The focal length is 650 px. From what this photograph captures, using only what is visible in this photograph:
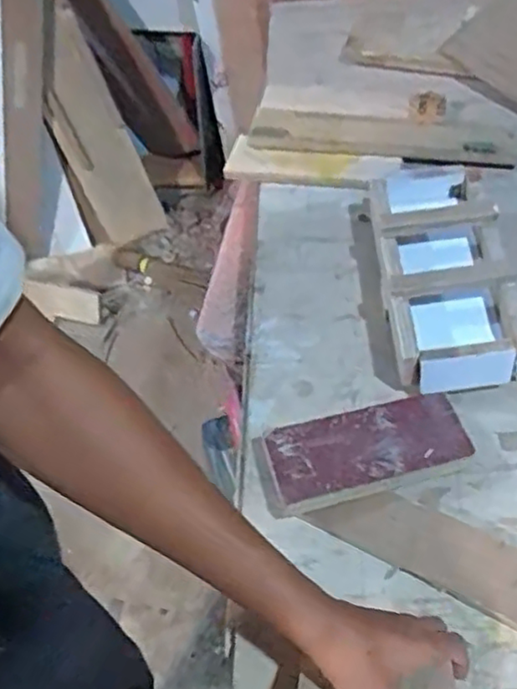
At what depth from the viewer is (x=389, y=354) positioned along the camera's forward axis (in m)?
0.708

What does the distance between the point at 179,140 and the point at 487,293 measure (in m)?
1.453

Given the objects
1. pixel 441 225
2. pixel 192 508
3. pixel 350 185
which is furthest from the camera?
pixel 350 185

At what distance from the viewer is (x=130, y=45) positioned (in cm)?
184.7

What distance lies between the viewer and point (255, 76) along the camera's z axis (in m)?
1.658

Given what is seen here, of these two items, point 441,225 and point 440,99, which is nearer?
point 441,225

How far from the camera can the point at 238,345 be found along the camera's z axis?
876mm

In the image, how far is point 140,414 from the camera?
0.405 m

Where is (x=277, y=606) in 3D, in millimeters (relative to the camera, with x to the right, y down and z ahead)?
(12, 174, 406)

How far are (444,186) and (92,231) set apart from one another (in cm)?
131.5

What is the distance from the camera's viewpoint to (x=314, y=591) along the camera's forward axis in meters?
0.427

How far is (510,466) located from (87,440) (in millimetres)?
406

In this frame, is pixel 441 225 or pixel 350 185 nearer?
pixel 441 225

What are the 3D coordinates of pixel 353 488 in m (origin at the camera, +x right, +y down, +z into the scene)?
(0.088, 0.134, 0.575)

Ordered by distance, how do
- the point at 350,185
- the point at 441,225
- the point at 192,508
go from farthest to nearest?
the point at 350,185 → the point at 441,225 → the point at 192,508

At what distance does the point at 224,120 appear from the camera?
181.0 cm

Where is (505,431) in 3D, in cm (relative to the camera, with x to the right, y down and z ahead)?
(25.4, 8.8, 62.6)

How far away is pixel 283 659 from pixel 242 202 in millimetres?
627

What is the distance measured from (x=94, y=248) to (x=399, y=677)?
1.668m

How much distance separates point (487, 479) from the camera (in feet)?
1.941

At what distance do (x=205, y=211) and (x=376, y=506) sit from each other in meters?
1.403

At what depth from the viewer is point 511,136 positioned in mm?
863
